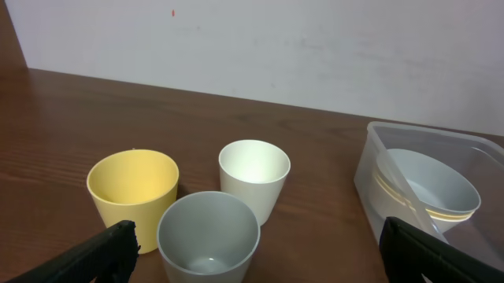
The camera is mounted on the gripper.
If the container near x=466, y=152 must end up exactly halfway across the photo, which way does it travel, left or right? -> Left.
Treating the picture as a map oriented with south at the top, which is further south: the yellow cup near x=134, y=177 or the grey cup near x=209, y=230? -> The yellow cup.
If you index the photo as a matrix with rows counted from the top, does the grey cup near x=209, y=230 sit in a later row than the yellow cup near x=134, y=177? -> Yes.
